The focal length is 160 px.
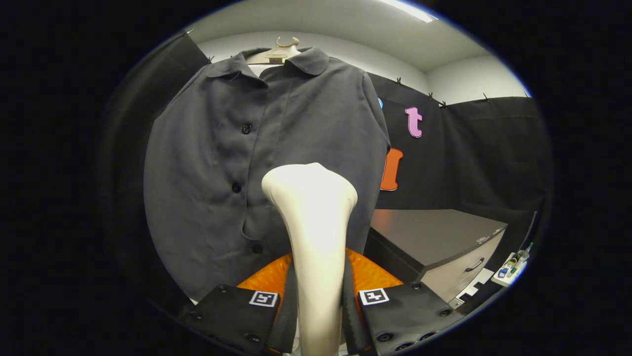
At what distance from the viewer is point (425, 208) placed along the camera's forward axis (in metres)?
1.100

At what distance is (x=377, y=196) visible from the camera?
237 millimetres

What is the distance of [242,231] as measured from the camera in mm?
209

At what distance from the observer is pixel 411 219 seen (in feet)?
1.226

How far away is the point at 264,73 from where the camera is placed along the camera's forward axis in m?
0.219

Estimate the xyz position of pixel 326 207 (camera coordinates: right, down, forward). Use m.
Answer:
(0.005, 0.021, 0.125)

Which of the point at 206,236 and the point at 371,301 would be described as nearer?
the point at 371,301

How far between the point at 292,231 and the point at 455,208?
141.6 centimetres

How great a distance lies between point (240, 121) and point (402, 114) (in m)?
1.225

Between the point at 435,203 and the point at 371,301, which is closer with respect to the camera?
the point at 371,301

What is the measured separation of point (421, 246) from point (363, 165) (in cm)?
18.1

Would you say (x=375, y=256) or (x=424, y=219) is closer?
(x=375, y=256)

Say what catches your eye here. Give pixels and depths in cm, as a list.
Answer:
- dark-topped cabinet [434, 242]: 22.0 cm

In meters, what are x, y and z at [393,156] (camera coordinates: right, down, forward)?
(0.508, -0.221, 1.032)

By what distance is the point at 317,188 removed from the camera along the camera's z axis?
0.132 metres

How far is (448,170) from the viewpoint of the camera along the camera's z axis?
1080mm

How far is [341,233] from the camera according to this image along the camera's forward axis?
0.395 ft

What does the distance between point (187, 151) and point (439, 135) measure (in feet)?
5.351
